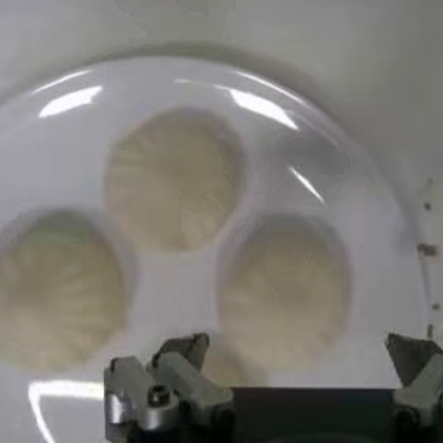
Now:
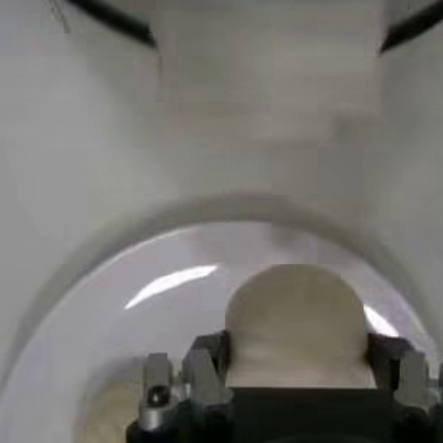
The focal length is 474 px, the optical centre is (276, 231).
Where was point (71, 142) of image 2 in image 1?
out of view
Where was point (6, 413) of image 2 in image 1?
out of view
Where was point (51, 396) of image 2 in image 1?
out of view
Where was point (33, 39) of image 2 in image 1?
out of view
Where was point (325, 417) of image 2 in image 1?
on the gripper
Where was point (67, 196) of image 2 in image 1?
out of view
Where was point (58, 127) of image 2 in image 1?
out of view
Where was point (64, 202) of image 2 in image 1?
out of view
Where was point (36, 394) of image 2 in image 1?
out of view
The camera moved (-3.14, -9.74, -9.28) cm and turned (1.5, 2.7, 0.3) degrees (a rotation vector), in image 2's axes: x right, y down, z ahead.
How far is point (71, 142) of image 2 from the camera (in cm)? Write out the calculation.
In image 1: out of view, so can't triangulate
Estimated depth ~ 37.8 cm
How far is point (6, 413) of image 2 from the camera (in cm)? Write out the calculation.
In image 1: out of view, so can't triangulate
Estimated depth ~ 34.5 cm
